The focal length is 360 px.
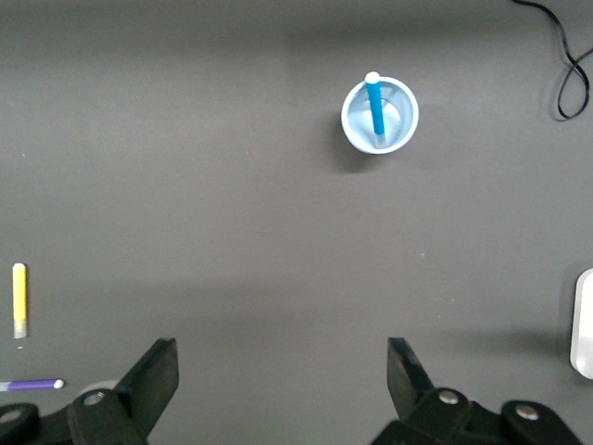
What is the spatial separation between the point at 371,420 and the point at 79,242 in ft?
1.866

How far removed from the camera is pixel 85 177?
57.7 centimetres

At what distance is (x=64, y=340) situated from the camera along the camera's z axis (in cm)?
62.2

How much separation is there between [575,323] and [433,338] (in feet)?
0.686

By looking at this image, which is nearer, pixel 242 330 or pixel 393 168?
pixel 393 168

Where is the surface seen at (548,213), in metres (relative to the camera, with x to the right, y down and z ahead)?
(0.367, -0.015, 0.521)

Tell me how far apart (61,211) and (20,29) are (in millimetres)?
287

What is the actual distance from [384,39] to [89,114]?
46.6cm

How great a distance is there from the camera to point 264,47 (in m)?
0.525

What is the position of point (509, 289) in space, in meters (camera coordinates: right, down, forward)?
(0.320, 0.100, 0.542)

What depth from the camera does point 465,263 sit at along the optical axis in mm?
542

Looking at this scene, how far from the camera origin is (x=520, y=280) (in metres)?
0.538

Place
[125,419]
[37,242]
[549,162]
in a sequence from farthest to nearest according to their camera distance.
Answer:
[37,242] → [549,162] → [125,419]

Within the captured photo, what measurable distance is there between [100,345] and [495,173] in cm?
69.9

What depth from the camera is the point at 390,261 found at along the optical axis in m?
0.552

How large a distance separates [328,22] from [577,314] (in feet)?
1.859

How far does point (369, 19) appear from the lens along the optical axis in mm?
508

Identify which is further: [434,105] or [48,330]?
[48,330]

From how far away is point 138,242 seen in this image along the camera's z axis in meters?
0.585

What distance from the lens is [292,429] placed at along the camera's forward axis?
605 millimetres

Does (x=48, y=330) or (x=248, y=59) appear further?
(x=48, y=330)

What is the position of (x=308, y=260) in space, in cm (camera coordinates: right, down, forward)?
(1.4, 5.7, 56.3)

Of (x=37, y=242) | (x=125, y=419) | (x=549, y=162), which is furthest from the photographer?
(x=37, y=242)
